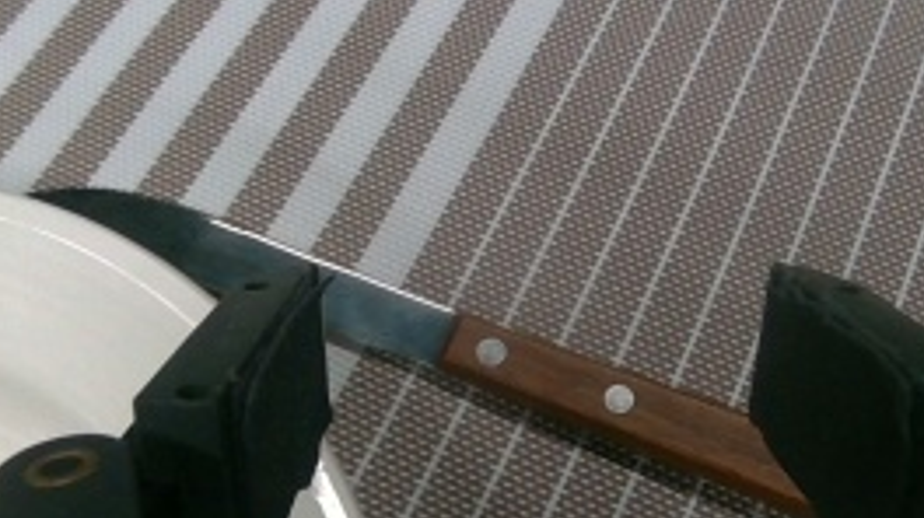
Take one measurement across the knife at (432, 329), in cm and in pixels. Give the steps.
True span ≈ 1.3 cm
Edge pixels: (420, 363), (441, 308)
Apparent span = √((441 − 420)² + (363 − 308)²) = 59 px
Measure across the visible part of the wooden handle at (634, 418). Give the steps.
True span ≈ 1.3 cm
Edge pixels: (625, 442), (649, 384)
Apparent span = √((649 − 625)² + (442 − 384)²) = 63 px
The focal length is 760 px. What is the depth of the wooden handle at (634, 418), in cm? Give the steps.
Depth = focal length × true span ÷ apparent span = 760 × 1.3 ÷ 63 = 15.7 cm
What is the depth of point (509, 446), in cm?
16.1
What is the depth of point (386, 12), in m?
0.195
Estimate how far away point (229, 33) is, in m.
0.193
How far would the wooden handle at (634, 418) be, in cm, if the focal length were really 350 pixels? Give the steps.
Depth = focal length × true span ÷ apparent span = 350 × 1.3 ÷ 63 = 7.2 cm
